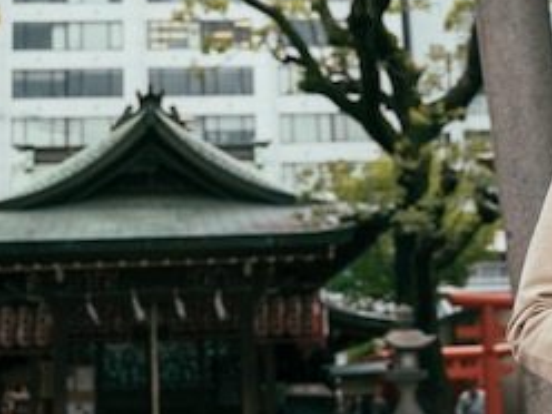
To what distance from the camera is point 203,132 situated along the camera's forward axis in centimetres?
4838

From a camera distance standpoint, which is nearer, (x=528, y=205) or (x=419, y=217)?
(x=528, y=205)

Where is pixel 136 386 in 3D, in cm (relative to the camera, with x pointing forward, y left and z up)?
(2034, 240, -307)

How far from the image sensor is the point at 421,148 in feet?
54.3

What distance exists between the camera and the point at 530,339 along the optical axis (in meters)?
2.20

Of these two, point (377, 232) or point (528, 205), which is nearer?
point (528, 205)

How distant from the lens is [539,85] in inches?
266

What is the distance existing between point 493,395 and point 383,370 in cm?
429

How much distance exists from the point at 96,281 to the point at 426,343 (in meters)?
5.68

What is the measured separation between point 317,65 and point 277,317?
497 cm

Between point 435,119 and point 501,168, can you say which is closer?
point 501,168

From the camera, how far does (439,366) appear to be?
18.5 m

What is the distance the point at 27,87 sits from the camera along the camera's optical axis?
47.8 meters

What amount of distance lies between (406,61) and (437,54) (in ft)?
8.52

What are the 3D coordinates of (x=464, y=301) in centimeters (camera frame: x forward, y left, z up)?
(2603, -421, -210)

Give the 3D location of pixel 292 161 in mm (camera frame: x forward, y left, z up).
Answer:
(47383, -690, 1881)

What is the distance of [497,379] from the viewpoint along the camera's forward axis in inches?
954

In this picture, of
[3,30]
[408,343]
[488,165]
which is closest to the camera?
[488,165]

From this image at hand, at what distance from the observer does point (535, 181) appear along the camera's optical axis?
6.67m

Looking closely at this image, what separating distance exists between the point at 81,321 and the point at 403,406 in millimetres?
5719

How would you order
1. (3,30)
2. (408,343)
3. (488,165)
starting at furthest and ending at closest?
(3,30) → (408,343) → (488,165)

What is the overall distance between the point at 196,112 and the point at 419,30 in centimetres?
1010

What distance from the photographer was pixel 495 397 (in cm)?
2400
